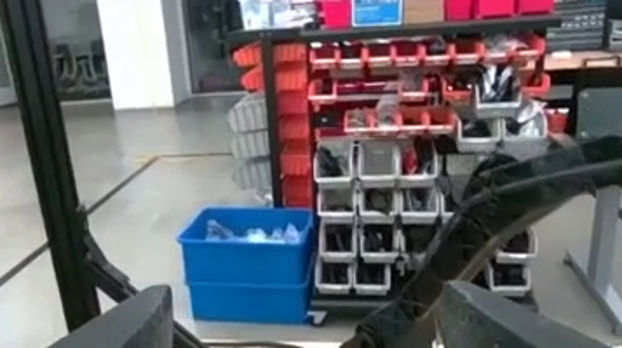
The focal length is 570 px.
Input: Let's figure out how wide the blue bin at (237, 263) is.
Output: It's about 0.54 meters across.
